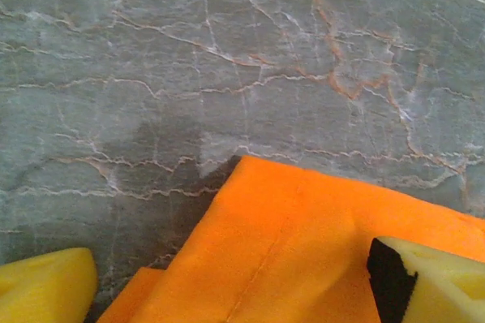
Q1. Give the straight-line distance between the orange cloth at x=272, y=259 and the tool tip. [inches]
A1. 0.6 in

